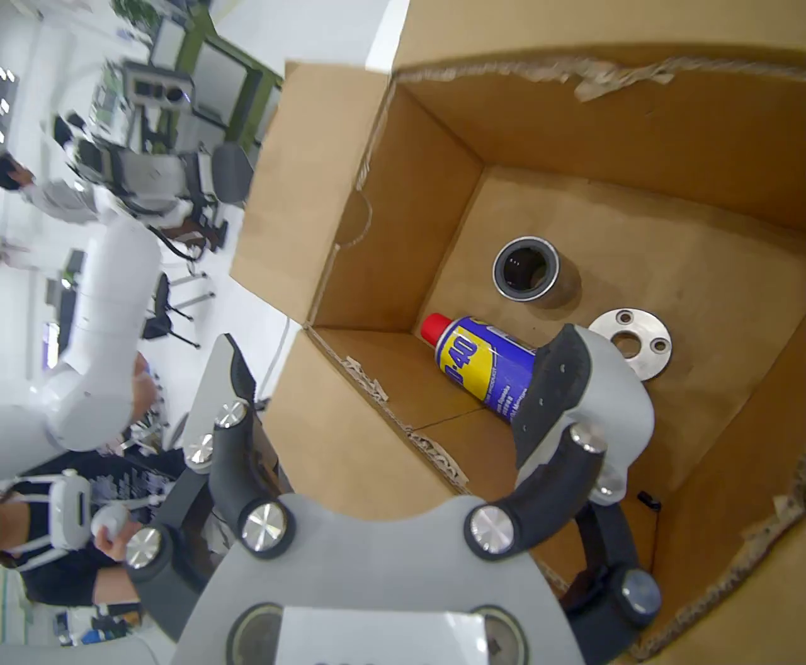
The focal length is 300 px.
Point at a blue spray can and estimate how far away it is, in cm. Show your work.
Pixel: (476, 354)
Opposite edges: (459, 384), (492, 326)
Apparent span = √((492 - 459)² + (384 - 326)²) = 67 px
Physical span ≈ 5.8 cm
Depth = focal length × physical span / apparent span = 300 × 5.8 / 67 = 26.0 cm
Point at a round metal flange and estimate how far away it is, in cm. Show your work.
Pixel: (639, 324)
Opposite edges: (610, 310), (665, 365)
Apparent span = √((665 - 610)² + (365 - 310)²) = 78 px
Physical span ≈ 4.9 cm
Depth = focal length × physical span / apparent span = 300 × 4.9 / 78 = 18.8 cm
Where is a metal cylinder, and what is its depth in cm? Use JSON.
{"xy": [530, 271], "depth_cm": 25.3}
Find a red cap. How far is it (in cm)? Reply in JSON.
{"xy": [435, 324], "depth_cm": 30.0}
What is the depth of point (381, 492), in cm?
20.1
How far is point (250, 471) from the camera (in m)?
0.069
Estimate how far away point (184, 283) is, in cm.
297.9
